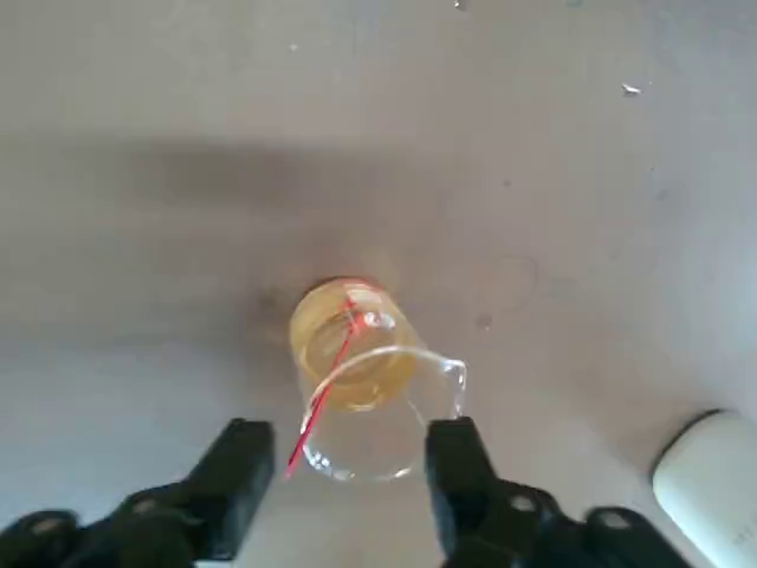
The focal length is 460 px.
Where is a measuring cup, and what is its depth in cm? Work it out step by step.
Position in the image: (374, 387)
Endpoints: (376, 480), (378, 286)
Apparent span = √((378 - 376)² + (480 - 286)²) = 194 px
Physical span ≈ 10.9 cm
Depth = focal length · physical span / apparent span = 460 · 10.9 / 194 = 25.8 cm
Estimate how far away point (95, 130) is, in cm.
21.8
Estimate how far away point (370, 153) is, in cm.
25.7
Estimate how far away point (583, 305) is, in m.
0.343
